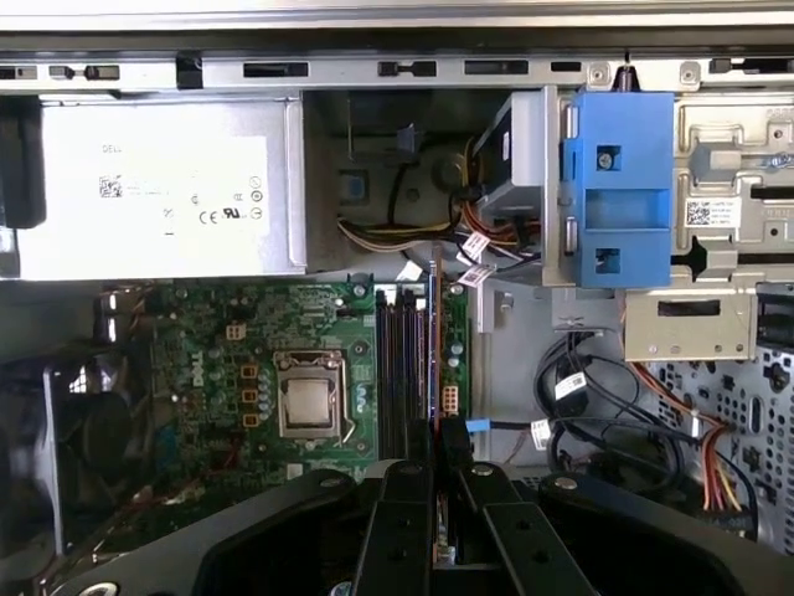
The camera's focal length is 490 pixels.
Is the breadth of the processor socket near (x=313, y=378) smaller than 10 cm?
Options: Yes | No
Yes
